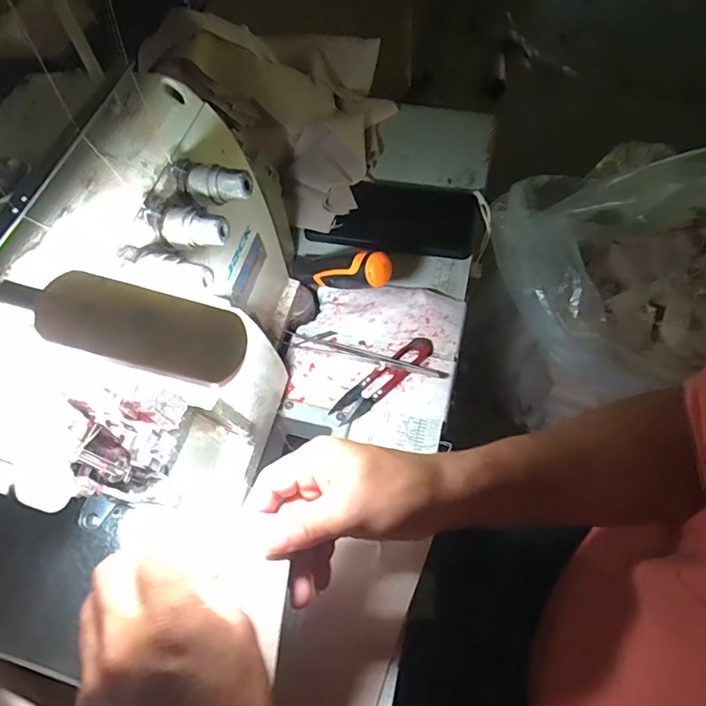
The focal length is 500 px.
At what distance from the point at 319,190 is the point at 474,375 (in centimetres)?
29.1

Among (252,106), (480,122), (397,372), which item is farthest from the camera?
(480,122)

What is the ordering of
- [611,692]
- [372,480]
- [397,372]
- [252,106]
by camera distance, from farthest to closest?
[252,106] > [397,372] > [611,692] > [372,480]

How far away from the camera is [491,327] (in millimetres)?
588

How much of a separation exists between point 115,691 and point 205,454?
147 mm

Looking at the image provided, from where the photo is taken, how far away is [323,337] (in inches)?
17.55

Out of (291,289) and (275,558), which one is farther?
(291,289)

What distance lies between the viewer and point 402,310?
443 millimetres

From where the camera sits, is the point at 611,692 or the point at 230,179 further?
the point at 611,692

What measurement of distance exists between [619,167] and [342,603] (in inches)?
24.18

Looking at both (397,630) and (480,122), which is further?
(480,122)

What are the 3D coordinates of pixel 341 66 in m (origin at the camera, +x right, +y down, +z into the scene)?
(-0.015, -0.365, 0.635)

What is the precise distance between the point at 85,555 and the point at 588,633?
339mm

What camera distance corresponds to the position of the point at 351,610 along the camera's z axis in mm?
340

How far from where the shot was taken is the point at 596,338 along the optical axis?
39.9cm

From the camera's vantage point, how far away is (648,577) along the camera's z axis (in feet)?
1.038

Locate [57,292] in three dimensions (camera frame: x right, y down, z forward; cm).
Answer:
(-11.2, -2.3, 18.8)

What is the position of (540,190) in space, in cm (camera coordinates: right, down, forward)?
(20.0, -17.4, 53.2)

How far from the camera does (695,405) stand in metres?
0.305

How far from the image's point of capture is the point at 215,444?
33.4 centimetres

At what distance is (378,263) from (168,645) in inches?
11.41

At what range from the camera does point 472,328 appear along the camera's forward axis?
1.999 feet

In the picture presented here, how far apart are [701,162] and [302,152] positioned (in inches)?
14.72
